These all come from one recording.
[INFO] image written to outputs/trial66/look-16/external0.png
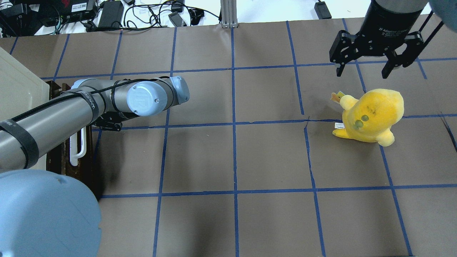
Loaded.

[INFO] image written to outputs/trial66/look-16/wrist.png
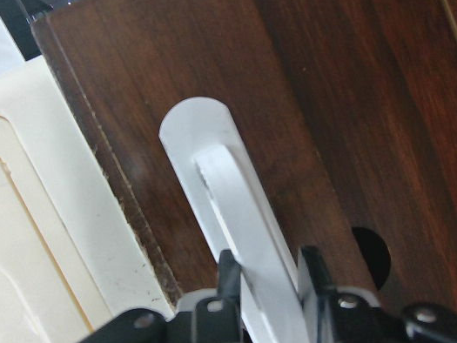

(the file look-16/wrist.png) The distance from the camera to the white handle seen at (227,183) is 15.0 centimeters.
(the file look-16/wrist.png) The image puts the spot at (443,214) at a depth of 21.5 centimeters.
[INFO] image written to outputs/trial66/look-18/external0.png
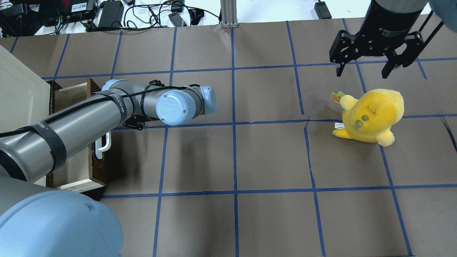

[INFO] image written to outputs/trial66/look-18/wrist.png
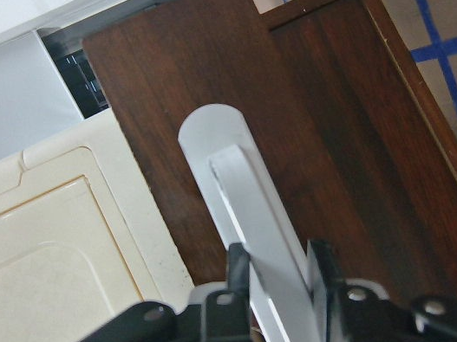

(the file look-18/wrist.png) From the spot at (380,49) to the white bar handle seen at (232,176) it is 19.4 centimeters.
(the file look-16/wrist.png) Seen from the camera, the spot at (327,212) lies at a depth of 19.8 centimeters.
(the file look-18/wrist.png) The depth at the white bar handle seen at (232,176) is 15.3 centimeters.
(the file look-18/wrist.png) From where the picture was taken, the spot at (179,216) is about 19.5 centimeters away.
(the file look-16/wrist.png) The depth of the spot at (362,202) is 20.9 centimeters.
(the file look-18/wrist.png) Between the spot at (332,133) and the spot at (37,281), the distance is 22.2 centimeters.
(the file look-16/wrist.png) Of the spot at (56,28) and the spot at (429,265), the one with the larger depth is the spot at (429,265).
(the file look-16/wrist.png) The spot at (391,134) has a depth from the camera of 20.8 centimeters.
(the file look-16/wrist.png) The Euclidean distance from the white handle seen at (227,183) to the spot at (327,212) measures 7.0 centimeters.
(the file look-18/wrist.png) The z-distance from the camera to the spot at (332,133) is 28.2 centimeters.
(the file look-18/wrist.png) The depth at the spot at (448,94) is 26.6 centimeters.
